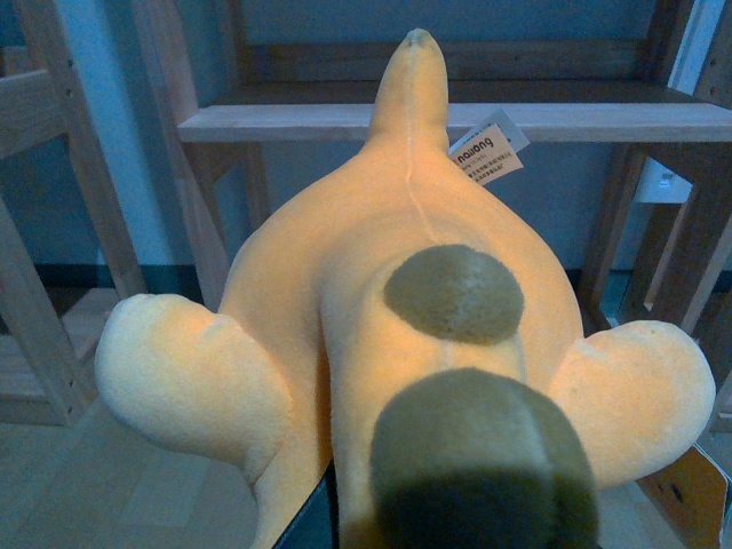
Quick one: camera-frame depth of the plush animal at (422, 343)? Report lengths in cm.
6.4 cm.

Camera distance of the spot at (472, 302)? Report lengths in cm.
6.3 cm.

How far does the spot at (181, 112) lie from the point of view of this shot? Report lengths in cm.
51.1 cm.

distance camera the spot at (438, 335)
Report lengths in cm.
6.4 cm.

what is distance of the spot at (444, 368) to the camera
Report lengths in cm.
6.2 cm.

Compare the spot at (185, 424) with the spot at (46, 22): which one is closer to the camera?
The spot at (185, 424).

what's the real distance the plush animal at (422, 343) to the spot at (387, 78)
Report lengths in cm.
14.1 cm.

